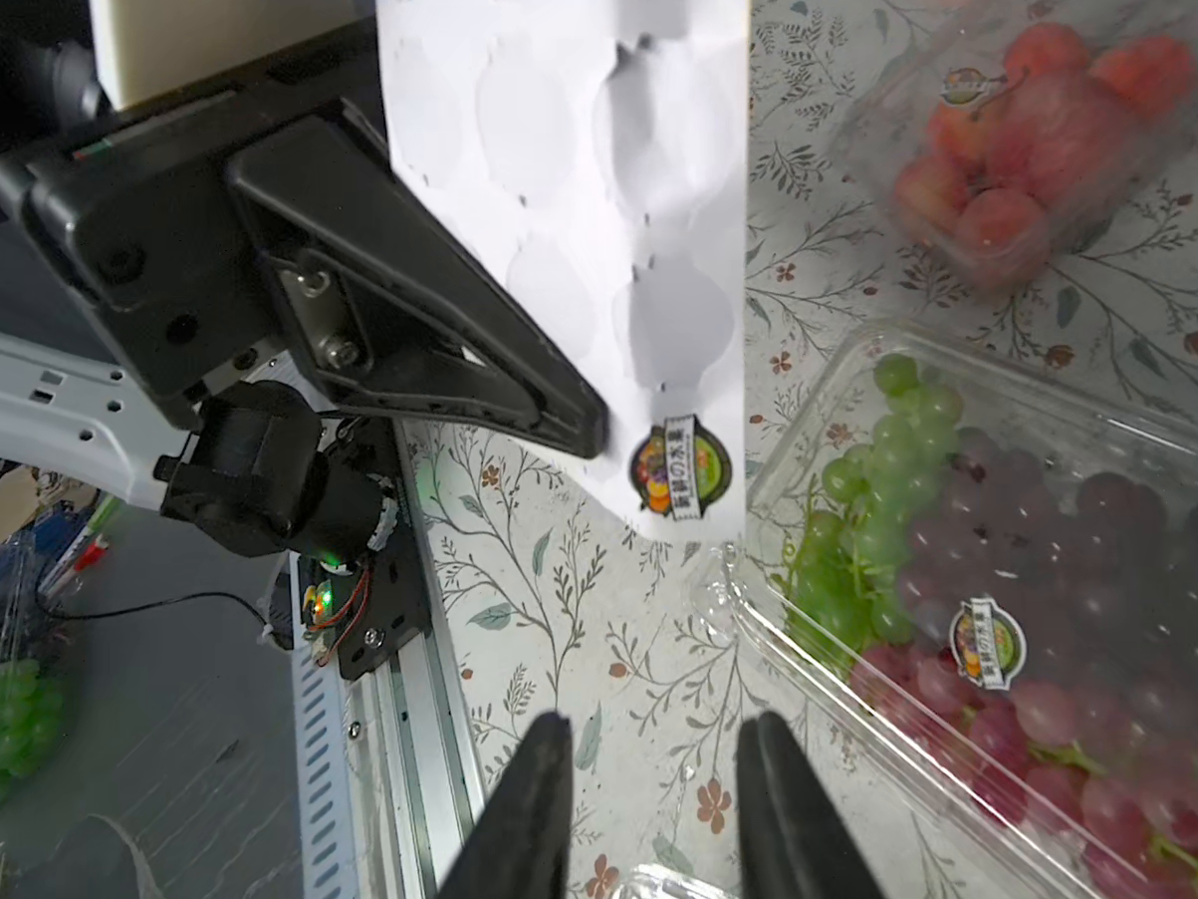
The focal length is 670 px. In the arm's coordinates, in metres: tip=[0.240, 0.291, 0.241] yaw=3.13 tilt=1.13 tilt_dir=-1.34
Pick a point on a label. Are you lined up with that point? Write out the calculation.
Label: at (988, 639)
Where the gripper would land if lowered vertically: (928, 830)
Offset right in the image: about 0.041 m
Offset up in the image: about 0.041 m
Image right, in the arm's axes = (cos(yaw), sin(yaw)) = (cos(3.13), sin(3.13)) = (-1.000, 0.012)
Image up, in the arm's axes = (-sin(yaw), cos(yaw)) = (-0.012, -1.000)
Move = offset right * image right + offset up * image up = 0.041 * (-1.000, 0.012) + 0.041 * (-0.012, -1.000) = (-0.041, -0.041) m
New position = tip + move = (0.240, 0.291) + (-0.041, -0.041) = (0.199, 0.250) m
Length of the move = sqrt((-0.041)^2 + (-0.041)^2) = 0.058 m
Lined up (within 0.02 m)? 0.058 >= 0.02, so no
